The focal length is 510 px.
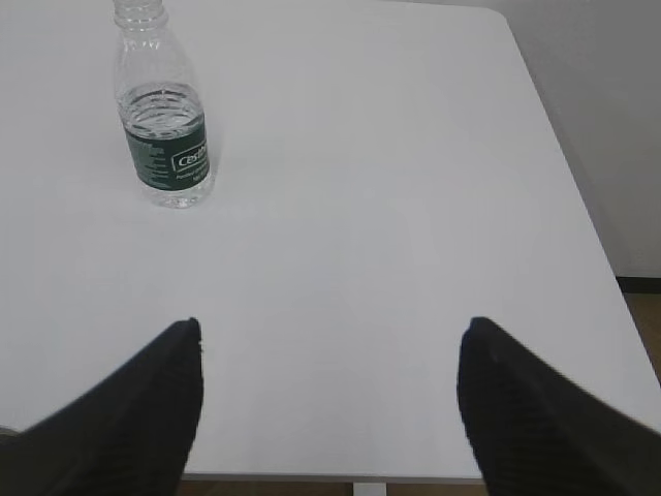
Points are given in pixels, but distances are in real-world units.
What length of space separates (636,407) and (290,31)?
52.2 centimetres

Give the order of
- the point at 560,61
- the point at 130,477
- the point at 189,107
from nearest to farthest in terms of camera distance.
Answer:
the point at 130,477 → the point at 189,107 → the point at 560,61

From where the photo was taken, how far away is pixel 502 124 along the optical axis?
0.544 meters

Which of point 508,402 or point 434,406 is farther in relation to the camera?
point 434,406

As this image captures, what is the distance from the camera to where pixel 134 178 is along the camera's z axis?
44.9cm

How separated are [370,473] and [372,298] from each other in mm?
125

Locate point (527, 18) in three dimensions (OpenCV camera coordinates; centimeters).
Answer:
(27.8, -30.3, 73.1)

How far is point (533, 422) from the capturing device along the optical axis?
81mm

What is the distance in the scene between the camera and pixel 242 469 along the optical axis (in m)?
0.305

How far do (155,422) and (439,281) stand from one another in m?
0.339

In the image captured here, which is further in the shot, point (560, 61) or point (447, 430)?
point (560, 61)

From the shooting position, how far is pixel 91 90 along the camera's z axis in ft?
1.695

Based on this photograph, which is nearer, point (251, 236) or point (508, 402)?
point (508, 402)

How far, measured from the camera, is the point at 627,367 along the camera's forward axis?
0.370 meters

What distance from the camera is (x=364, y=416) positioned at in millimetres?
330

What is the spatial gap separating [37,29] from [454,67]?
0.478 metres

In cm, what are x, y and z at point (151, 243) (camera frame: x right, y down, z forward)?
(-14.5, 1.1, 40.7)

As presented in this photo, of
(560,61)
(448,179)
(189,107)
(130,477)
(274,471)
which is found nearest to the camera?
(130,477)

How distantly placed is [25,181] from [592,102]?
814 millimetres

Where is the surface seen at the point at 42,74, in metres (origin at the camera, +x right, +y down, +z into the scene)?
(-0.297, -0.159, 0.524)

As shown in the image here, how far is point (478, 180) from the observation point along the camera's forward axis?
48.5 cm

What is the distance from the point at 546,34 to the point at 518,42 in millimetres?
39

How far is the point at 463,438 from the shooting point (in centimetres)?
32.4
